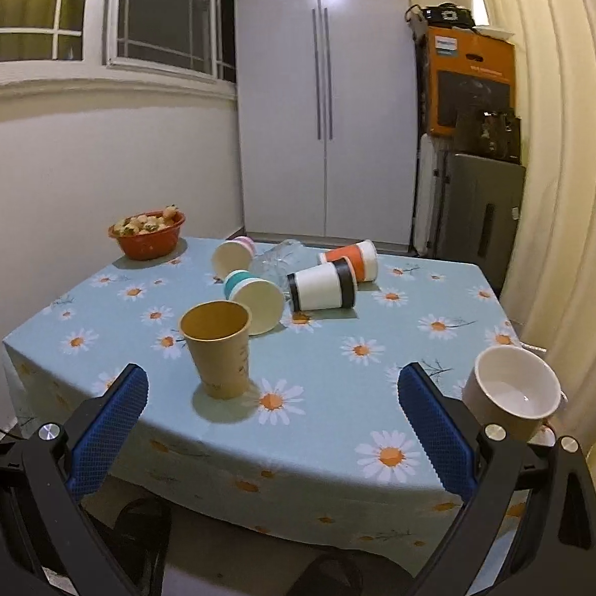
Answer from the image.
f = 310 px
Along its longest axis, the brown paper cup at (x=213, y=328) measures 4 inches.
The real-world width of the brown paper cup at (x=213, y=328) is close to 2 inches.
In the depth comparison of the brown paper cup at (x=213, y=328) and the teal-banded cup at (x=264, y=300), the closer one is the brown paper cup.
